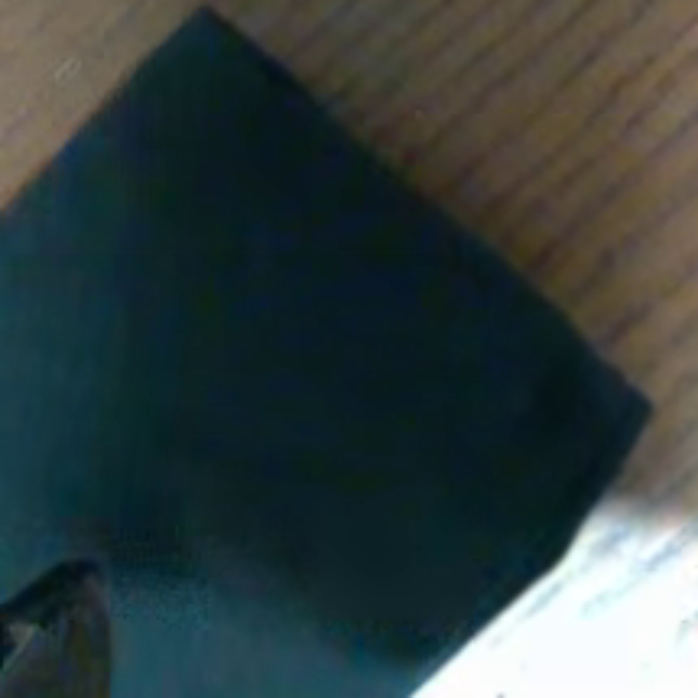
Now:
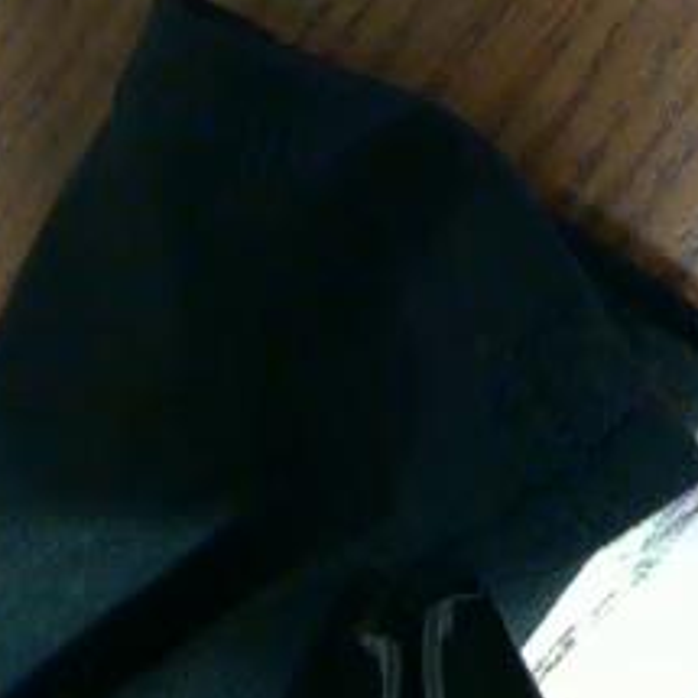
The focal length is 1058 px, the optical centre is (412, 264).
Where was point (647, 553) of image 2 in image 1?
out of view
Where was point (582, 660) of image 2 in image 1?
out of view
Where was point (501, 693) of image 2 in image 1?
on the gripper
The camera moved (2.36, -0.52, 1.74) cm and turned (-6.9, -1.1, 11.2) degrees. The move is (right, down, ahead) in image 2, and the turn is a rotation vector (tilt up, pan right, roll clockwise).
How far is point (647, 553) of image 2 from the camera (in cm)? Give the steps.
In image 1: out of view, so can't triangulate
Depth by eye ~ 11.6 cm
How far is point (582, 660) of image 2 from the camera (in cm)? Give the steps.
In image 1: out of view, so can't triangulate
Depth by eye ~ 12.0 cm
